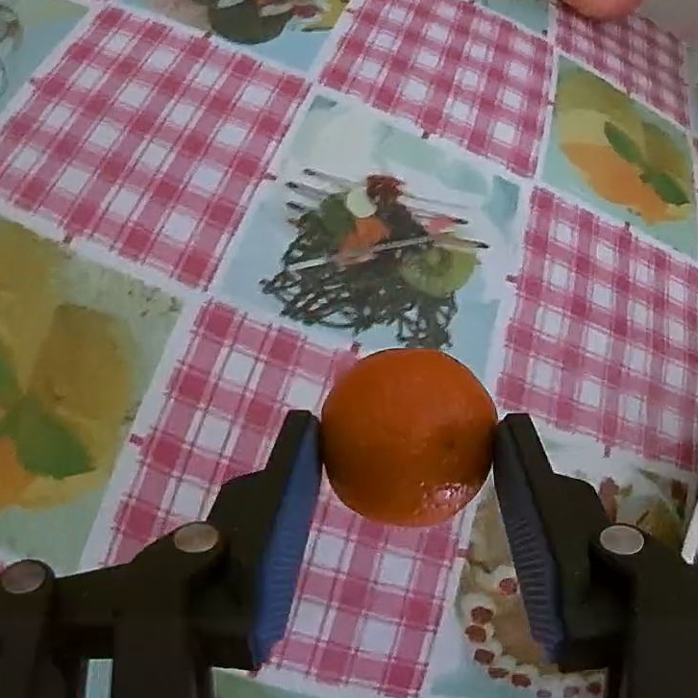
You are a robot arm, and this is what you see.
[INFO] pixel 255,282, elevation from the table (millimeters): 0
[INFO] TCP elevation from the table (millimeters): 89
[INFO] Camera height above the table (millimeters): 214
